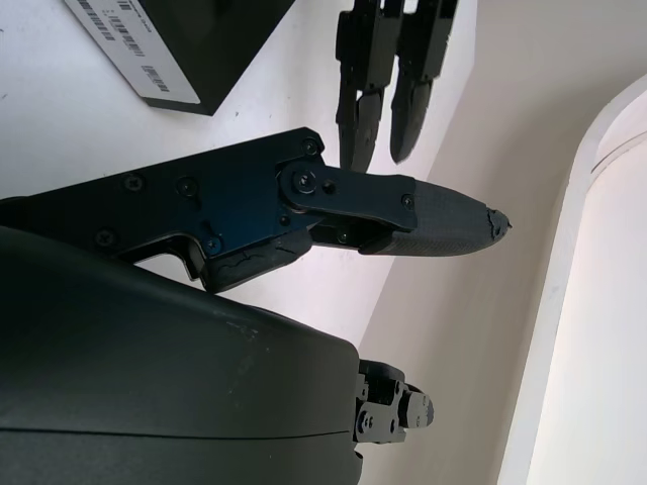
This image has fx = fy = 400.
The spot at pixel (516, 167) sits 948mm from the camera.
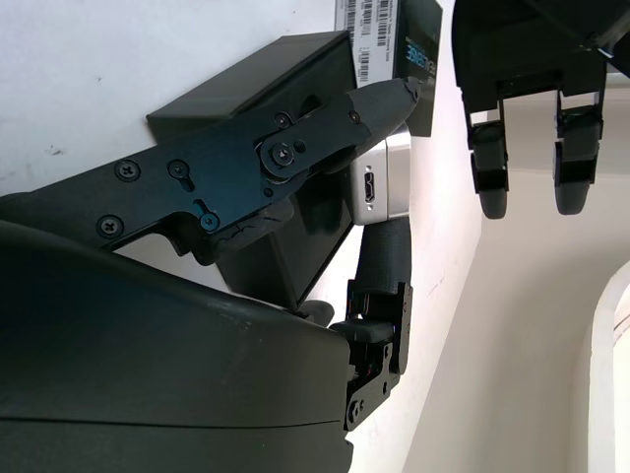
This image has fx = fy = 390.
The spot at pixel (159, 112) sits 132mm from the camera.
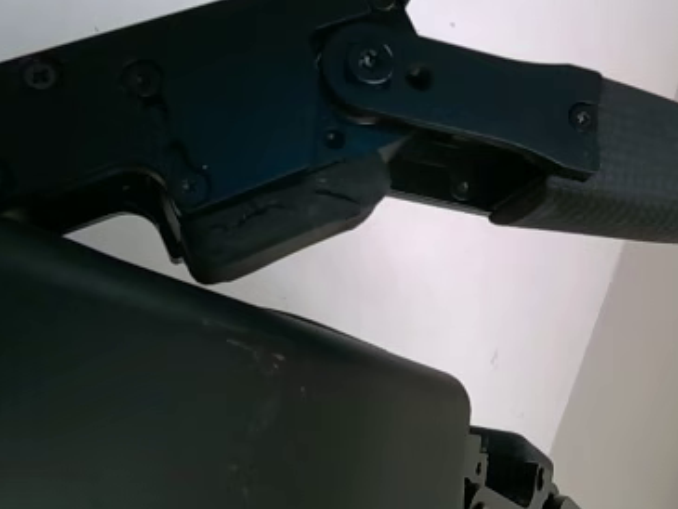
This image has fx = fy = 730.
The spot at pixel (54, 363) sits 60mm from the camera.
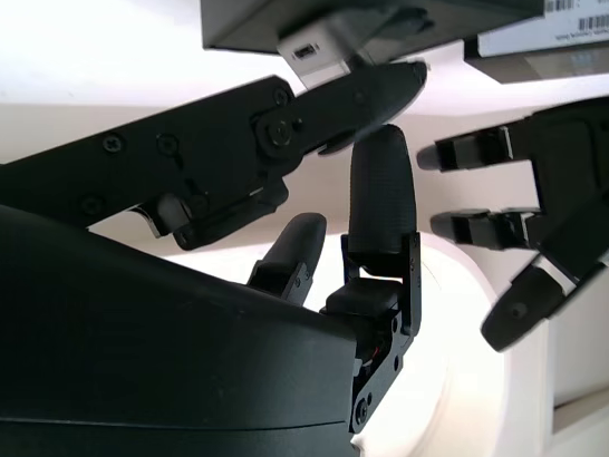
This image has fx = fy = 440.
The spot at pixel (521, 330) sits 215mm from the camera.
